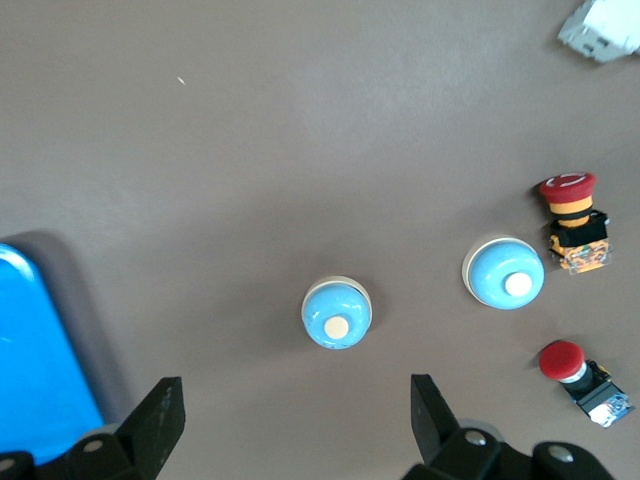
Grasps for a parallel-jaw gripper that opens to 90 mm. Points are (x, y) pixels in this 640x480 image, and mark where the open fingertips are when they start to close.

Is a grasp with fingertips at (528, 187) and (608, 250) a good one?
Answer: Yes

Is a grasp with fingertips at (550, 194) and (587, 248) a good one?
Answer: No

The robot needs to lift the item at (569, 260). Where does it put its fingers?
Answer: [[533, 232], [605, 210]]

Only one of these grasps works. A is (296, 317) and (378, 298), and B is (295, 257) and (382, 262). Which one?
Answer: A

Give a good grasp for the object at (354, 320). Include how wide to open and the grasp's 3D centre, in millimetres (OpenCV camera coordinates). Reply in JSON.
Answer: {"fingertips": [[292, 305], [381, 312]], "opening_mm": 81, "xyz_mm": [13, 61, 353]}

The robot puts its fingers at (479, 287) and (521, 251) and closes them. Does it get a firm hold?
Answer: No

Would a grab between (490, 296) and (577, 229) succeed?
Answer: No

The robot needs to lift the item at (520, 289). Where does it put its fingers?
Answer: [[466, 304], [534, 233]]

